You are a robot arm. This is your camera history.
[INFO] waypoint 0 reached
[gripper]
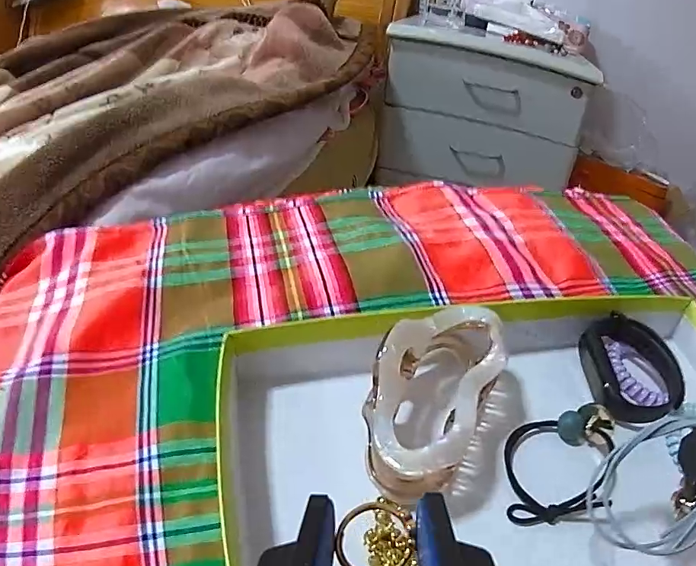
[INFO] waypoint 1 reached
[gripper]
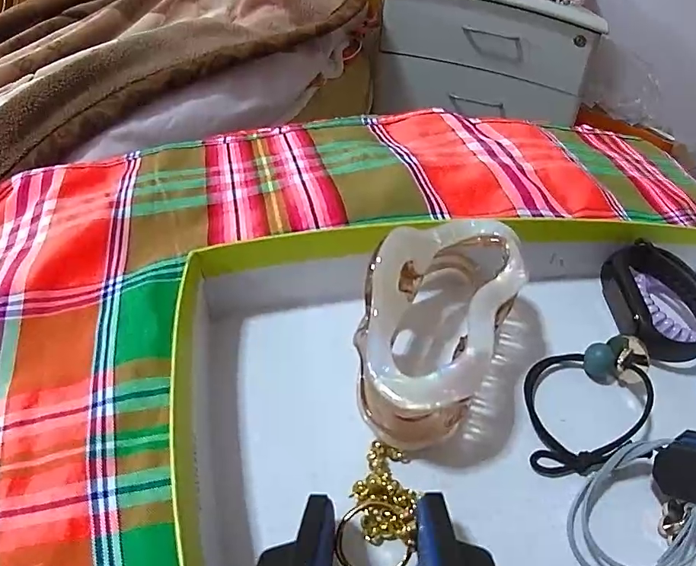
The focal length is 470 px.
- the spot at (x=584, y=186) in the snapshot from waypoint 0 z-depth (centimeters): 104
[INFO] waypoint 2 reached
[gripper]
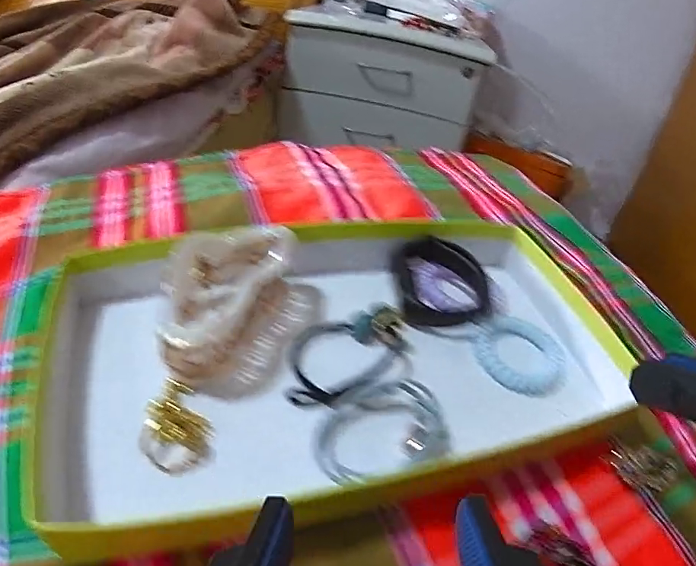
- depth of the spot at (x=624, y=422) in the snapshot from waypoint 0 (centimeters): 20
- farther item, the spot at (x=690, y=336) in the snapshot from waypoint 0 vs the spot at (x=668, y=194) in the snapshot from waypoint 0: spot at (x=668, y=194) in the snapshot from waypoint 0
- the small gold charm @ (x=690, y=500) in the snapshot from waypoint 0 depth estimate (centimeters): 12
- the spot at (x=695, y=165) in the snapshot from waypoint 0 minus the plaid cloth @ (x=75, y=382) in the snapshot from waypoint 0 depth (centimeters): 88
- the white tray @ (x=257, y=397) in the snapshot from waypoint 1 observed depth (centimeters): 16
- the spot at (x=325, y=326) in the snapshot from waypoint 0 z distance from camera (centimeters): 21
